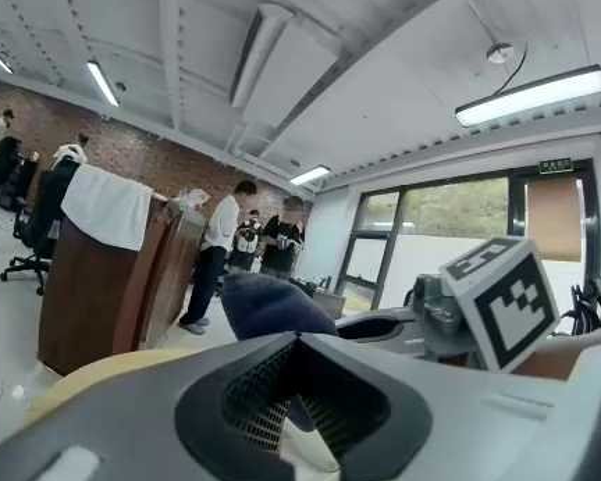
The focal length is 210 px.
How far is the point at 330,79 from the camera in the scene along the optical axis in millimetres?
1808

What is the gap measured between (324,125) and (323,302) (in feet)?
7.668

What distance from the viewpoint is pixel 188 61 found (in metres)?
1.924

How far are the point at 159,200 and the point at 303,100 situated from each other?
2.323m

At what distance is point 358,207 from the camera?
12.891 feet

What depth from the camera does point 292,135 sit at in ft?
10.293

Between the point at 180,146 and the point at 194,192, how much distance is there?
341.8 cm

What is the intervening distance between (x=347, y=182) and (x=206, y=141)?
9.662 ft

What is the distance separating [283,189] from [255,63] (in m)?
3.018

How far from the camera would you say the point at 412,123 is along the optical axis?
2115 mm

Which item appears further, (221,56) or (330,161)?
(330,161)

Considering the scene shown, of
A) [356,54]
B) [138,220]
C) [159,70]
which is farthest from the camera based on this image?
[159,70]

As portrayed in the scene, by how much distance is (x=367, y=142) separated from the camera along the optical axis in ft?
9.157

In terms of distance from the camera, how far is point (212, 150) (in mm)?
3831

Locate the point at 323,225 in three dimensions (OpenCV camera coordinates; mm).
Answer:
(484, -307, 4365)

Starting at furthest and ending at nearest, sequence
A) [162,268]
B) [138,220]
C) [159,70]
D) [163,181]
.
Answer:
1. [163,181]
2. [159,70]
3. [162,268]
4. [138,220]

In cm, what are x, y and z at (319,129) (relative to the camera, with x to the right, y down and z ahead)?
(28.5, -161.8, 283.3)

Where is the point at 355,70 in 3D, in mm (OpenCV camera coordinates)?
(506, -1514, 1520)

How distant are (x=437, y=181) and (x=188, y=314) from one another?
11.493 ft

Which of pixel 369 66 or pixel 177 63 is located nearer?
pixel 369 66

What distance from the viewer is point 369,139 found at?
2712 millimetres

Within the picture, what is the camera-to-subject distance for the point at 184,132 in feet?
11.699
